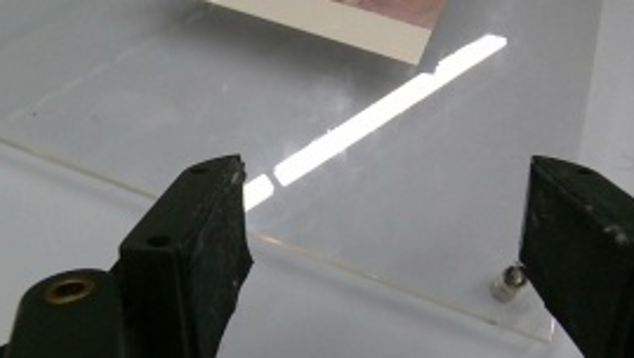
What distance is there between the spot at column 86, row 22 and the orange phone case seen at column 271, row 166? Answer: Orange phone case not found
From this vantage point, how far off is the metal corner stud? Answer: 16.1 cm
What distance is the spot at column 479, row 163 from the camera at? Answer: 20.4 cm
